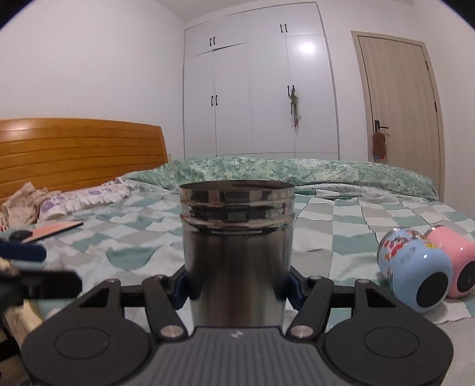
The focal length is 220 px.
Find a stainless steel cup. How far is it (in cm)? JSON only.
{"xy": [237, 252], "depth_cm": 8.8}
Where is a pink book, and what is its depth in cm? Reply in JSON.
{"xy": [53, 230], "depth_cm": 53.3}
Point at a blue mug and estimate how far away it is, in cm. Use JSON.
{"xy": [416, 276], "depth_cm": 16.9}
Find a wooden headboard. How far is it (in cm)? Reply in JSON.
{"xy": [80, 154], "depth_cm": 119.9}
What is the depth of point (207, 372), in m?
0.042
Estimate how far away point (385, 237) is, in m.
0.260
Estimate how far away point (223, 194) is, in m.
0.086
